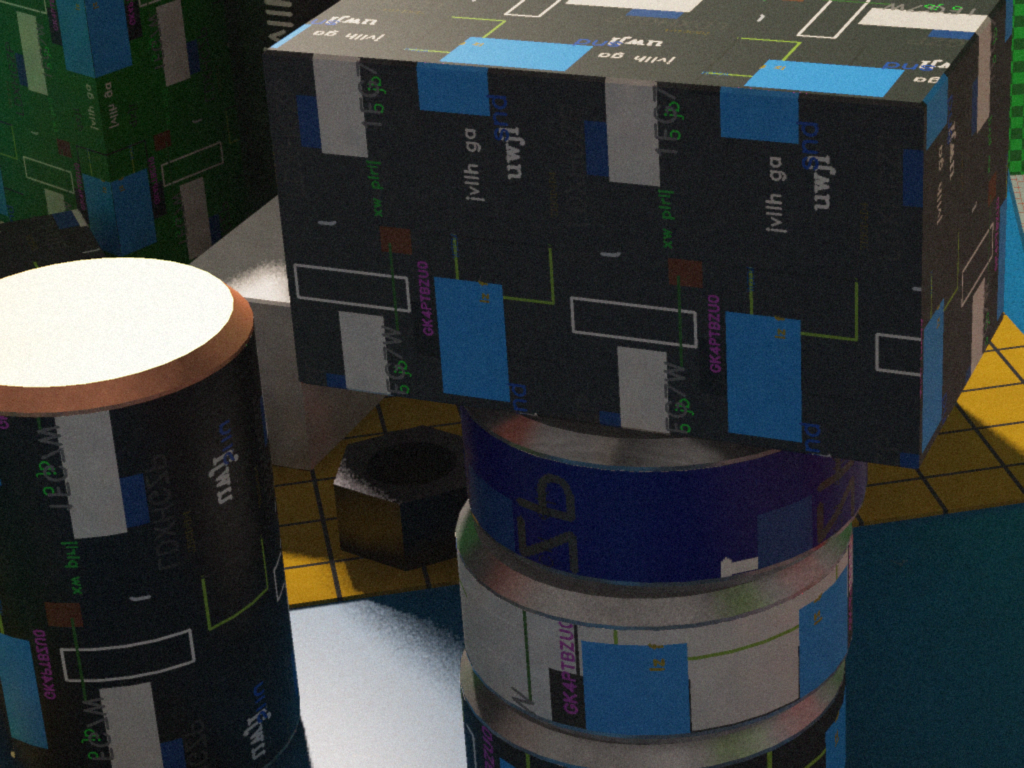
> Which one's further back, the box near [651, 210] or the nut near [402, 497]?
the nut
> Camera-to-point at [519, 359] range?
about 47.5 centimeters
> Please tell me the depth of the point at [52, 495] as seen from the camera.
about 50.3 centimeters
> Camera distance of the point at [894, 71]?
about 43.5 centimeters
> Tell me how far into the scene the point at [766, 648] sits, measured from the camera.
about 48.9 centimeters
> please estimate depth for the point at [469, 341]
about 47.8 centimeters
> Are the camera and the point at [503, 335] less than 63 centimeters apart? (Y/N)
Y
